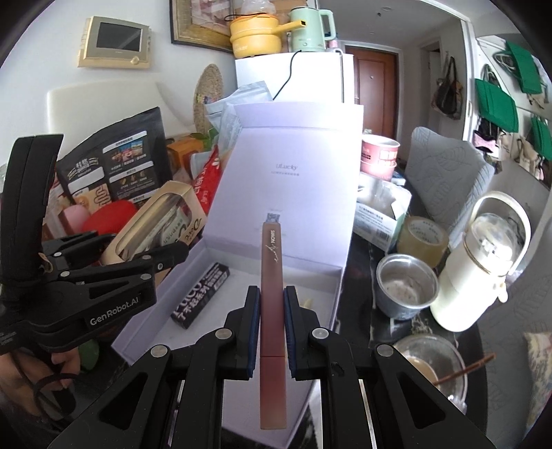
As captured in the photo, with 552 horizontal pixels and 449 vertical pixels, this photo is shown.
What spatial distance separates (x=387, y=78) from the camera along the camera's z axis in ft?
7.85

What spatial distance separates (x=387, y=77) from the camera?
7.846 ft

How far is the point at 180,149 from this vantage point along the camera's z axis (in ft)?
1.58

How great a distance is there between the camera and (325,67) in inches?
25.37

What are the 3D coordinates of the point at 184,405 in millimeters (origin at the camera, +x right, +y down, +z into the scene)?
(-23, 45, 40)

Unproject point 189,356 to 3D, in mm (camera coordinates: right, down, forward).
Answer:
(-30, 44, 65)

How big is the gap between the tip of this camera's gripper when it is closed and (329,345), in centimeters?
6.5

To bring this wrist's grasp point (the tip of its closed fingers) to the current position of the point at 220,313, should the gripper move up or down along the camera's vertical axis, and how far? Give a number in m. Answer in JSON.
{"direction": "down", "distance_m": 0.073}

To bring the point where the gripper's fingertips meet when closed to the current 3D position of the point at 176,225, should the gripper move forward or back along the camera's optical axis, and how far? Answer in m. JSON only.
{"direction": "forward", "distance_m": 0.041}

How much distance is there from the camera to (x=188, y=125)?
22.64 inches

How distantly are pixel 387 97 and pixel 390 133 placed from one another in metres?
0.65

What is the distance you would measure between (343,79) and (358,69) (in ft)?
9.93

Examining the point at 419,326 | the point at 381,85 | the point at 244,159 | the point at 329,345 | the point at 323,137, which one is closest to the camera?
the point at 329,345

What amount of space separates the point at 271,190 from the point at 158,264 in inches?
8.47

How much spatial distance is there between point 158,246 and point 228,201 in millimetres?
191

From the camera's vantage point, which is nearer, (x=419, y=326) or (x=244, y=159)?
(x=419, y=326)

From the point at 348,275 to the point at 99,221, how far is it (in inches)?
15.29

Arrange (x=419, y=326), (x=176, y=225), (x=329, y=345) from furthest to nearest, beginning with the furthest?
1. (x=419, y=326)
2. (x=176, y=225)
3. (x=329, y=345)

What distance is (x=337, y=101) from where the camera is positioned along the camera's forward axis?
0.73 meters

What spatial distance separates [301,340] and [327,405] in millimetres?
30

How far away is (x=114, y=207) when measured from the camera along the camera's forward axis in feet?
0.81

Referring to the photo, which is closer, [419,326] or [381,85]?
[419,326]

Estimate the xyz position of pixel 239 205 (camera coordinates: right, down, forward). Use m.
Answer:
(-0.049, -0.047, 0.326)

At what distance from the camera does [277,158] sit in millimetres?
330

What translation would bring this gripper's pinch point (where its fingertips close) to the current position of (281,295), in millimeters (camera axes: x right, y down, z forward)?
(5, -4, -16)

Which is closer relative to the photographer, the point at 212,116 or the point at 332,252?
the point at 332,252

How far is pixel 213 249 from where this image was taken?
0.34 metres
